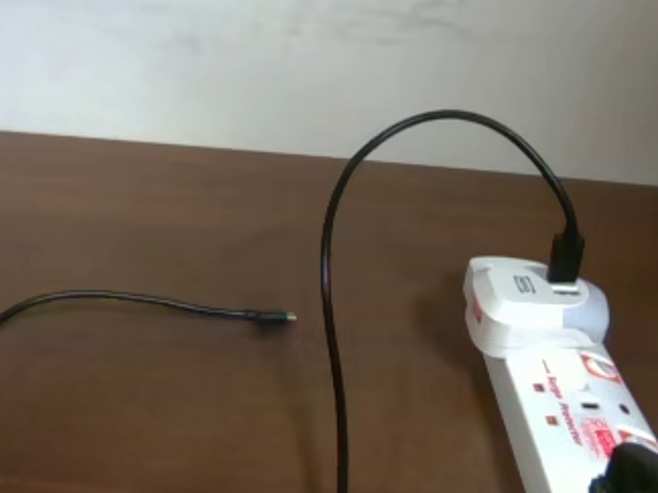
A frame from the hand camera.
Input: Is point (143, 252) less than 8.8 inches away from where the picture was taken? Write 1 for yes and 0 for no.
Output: 0
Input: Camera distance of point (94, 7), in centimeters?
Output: 54.5 centimeters or so.
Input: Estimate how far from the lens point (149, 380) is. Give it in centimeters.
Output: Close to 34.6 centimeters.
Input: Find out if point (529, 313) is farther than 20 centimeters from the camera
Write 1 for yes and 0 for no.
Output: 1
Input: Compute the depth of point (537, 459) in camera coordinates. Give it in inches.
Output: 11.8 inches from the camera.
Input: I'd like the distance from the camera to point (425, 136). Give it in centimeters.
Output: Looks like 61.9 centimeters.
